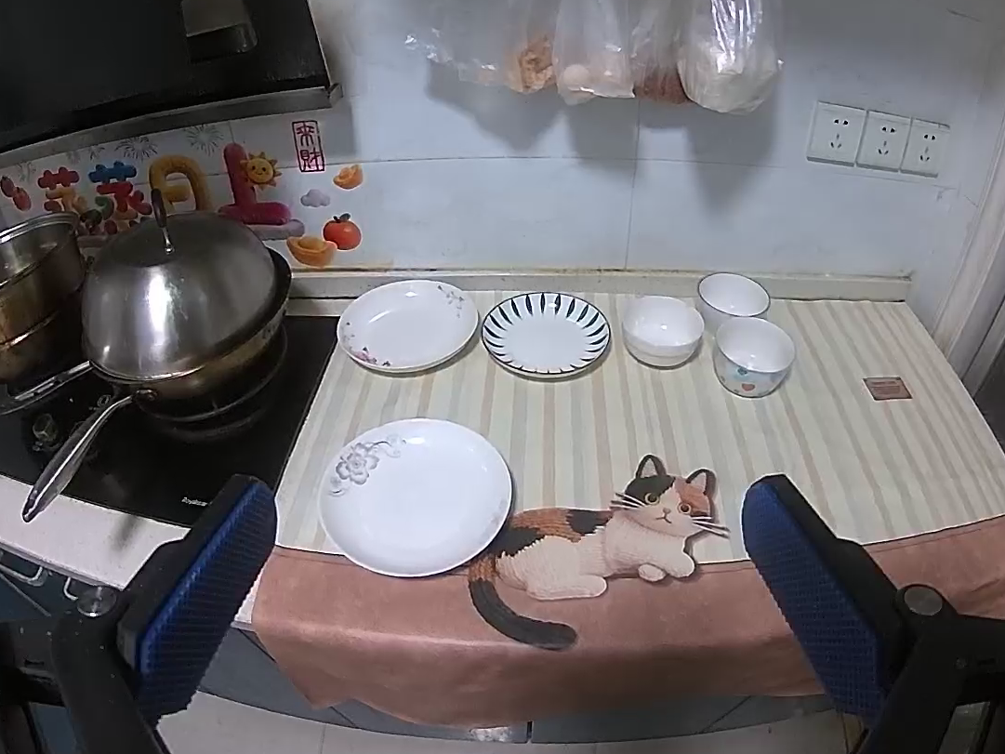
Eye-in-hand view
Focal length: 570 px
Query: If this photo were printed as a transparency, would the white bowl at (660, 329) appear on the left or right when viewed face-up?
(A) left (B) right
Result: B
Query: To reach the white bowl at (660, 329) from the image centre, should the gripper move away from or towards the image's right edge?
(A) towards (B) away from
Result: A
